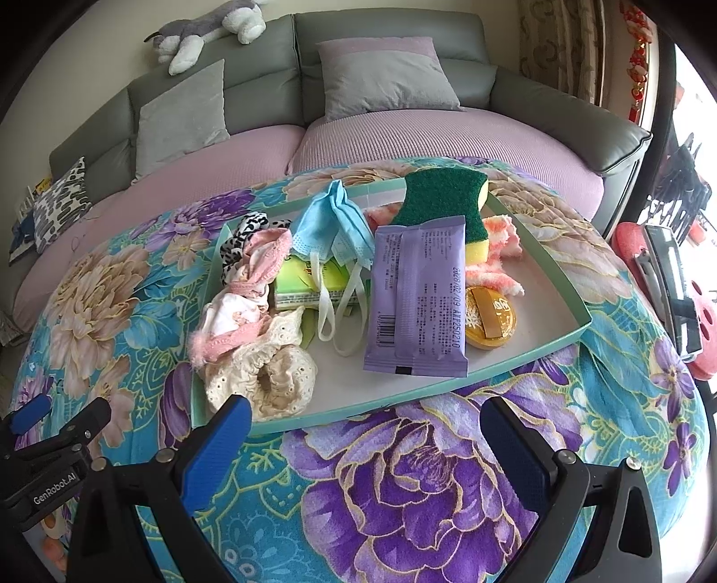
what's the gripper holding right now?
Nothing, it's empty.
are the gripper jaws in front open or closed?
The jaws are open, with a wide gap between them.
How far is the green tissue pack at x=304, y=280 from me, looking through this camera? [cm] Just the number.
18.7
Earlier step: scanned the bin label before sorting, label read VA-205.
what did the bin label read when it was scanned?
The bin label read VA-205.
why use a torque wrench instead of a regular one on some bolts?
It lets you tighten the bolt to a set torque so it's neither too loose nor overtightened.
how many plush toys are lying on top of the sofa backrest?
There is one plush toy on top of the backrest.
